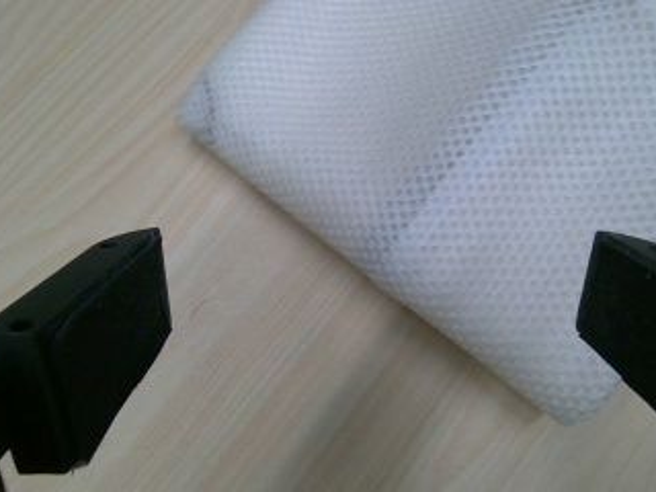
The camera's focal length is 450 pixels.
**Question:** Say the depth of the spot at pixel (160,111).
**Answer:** 8.4 inches

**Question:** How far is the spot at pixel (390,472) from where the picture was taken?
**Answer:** 6.3 inches

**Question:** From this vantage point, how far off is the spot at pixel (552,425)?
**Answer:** 6.3 inches

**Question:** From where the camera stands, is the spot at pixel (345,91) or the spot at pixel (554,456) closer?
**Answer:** The spot at pixel (554,456)

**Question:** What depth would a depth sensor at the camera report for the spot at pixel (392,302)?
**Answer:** 7.0 inches

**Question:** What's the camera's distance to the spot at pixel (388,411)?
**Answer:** 6.5 inches

